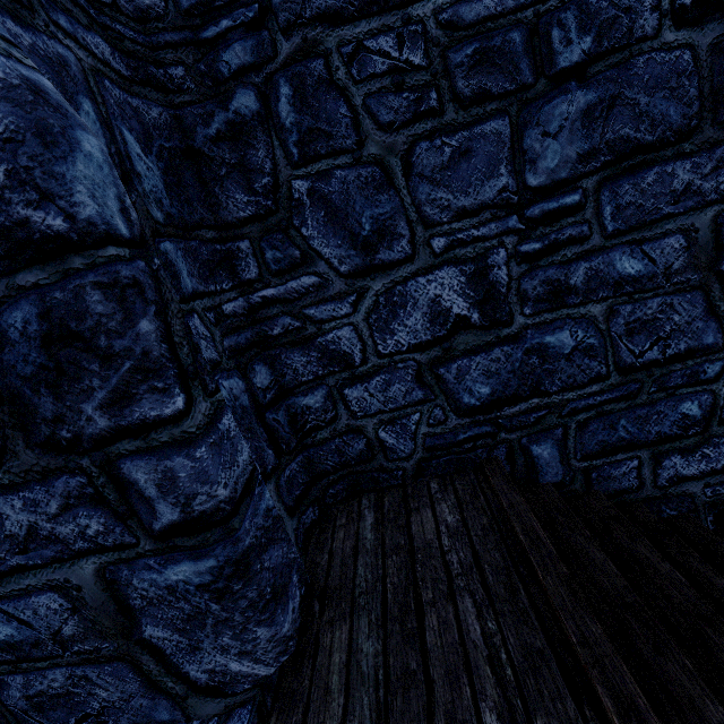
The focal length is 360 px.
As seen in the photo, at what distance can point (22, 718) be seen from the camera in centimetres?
179

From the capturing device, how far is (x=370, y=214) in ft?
8.55

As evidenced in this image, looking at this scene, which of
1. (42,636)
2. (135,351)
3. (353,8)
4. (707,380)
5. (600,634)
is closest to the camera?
(135,351)

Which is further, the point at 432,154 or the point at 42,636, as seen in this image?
the point at 432,154

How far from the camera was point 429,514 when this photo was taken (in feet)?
8.44

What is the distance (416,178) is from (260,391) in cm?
189

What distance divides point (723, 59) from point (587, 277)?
1.47 metres

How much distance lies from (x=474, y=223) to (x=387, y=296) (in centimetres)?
81

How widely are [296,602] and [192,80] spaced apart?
10.6ft

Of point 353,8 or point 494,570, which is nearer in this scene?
point 494,570

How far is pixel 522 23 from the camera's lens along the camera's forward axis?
2270 millimetres

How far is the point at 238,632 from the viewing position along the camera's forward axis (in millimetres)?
1590

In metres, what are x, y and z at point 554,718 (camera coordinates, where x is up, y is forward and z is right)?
(-1.34, 1.36, 0.73)

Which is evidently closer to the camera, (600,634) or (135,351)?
(135,351)

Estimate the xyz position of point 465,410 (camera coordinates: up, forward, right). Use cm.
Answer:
(-39, 297, 85)

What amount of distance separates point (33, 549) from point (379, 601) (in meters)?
1.66

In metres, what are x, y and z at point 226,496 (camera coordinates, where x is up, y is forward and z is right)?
(-0.57, 1.53, -0.57)

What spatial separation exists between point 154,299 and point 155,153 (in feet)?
4.53

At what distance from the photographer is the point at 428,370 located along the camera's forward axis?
114 inches

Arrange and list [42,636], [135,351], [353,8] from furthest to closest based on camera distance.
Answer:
[353,8], [42,636], [135,351]

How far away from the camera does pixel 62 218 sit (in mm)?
1180

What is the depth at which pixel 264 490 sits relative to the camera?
186 cm

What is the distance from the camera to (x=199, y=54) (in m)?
2.38
